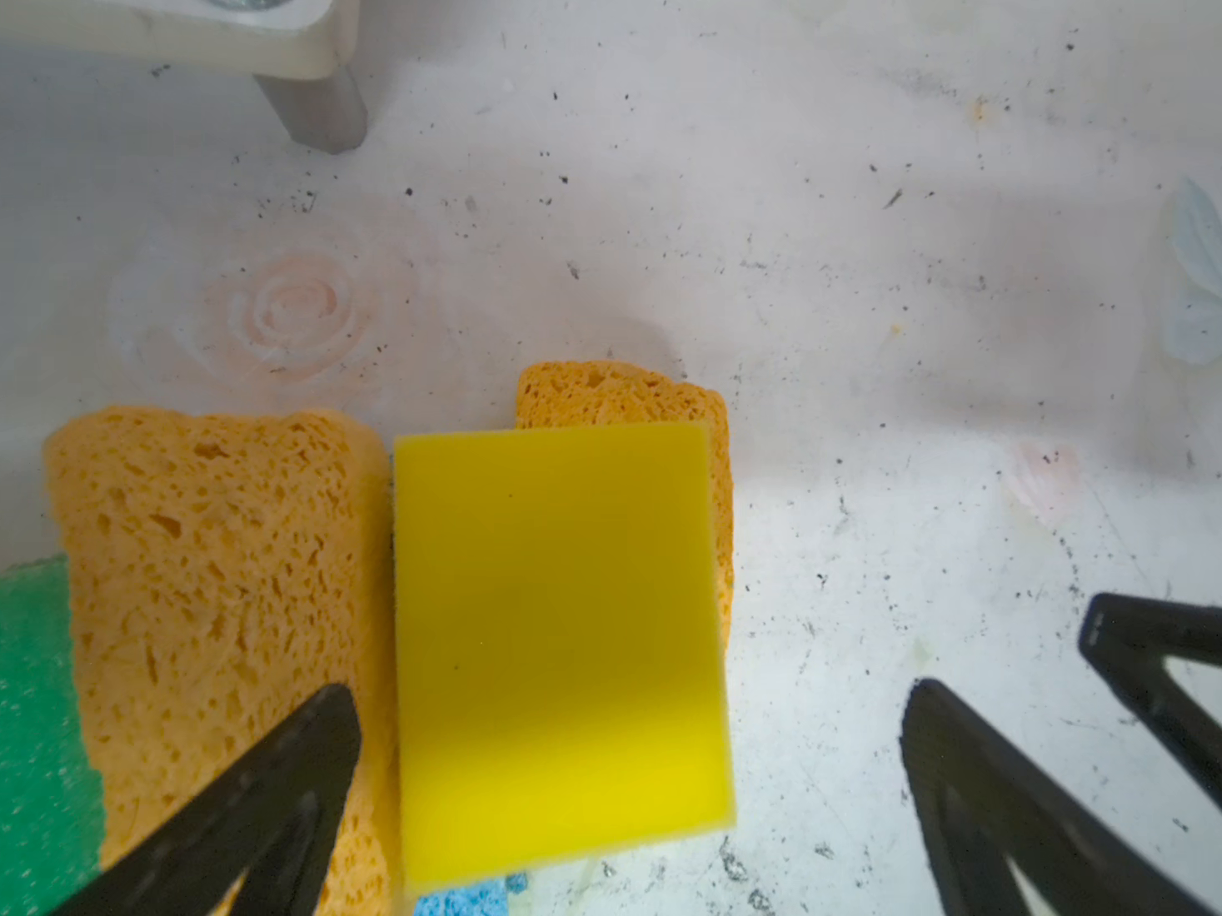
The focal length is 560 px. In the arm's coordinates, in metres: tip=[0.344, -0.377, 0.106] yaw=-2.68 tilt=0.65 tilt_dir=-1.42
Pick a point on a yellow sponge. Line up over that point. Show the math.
Yellow sponge: at (562, 681)
Going straight down, the gripper lands at: (596, 666)
Gap right in the picture ≈ -0.007 m
Gap up in the picture ≈ -0.002 m
Picture right, in the arm's axes = (cos(yaw), sin(yaw)) = (cos(-2.68), sin(-2.68)) = (-0.895, -0.445)
Picture up, in the arm's axes = (-sin(yaw), cos(yaw)) = (0.445, -0.895)
Move = gap right * picture right + gap up * picture up = -0.007 * (-0.895, -0.445) + (-0.002) * (0.445, -0.895) = (0.005, 0.005) m
Goal = tip + move = (0.344, -0.377) + (0.005, 0.005) = (0.349, -0.372) m
Length of the move = sqrt(0.005^2 + 0.005^2) = 0.007 m
Already lined up (within 0.02 m)? 0.007 < 0.02, so yes
